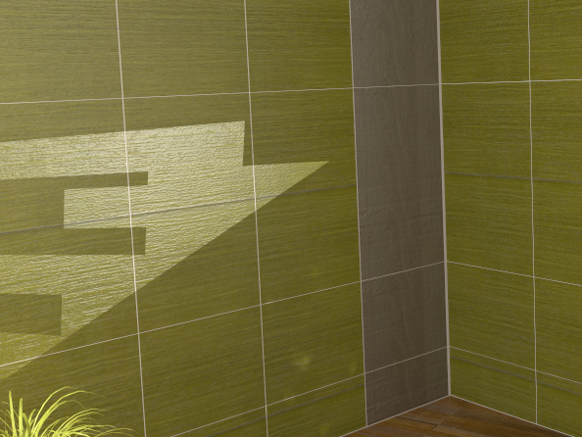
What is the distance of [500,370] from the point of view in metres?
3.91

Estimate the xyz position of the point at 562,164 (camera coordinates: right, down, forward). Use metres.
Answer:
(1.11, -0.22, 3.47)

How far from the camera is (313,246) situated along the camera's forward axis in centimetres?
362

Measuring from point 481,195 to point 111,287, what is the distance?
66.4 inches

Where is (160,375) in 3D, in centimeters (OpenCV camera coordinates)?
(-47, 57, 327)

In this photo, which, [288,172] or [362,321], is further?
[362,321]

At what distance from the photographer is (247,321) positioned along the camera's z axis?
3.47m

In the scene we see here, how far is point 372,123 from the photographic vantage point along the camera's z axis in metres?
3.75

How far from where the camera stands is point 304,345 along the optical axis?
12.0 feet

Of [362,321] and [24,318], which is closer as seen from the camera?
[24,318]

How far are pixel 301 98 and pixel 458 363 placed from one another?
5.00ft

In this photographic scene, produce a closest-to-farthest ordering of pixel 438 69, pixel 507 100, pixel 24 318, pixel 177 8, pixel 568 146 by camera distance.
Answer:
pixel 24 318 < pixel 177 8 < pixel 568 146 < pixel 507 100 < pixel 438 69

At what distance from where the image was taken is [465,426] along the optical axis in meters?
3.82

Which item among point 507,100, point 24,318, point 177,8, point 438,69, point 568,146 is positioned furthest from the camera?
point 438,69

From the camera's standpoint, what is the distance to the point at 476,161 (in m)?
3.85

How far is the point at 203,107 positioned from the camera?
326 cm

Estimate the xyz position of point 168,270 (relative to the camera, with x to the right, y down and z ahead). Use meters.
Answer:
(-0.44, 0.19, 3.24)

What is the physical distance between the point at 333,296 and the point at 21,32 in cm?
164

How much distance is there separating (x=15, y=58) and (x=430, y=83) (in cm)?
187

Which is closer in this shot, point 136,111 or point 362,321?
point 136,111

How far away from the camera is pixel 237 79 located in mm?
3331

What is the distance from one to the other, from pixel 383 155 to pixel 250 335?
0.98 m

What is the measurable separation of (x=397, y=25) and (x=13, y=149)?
68.7 inches
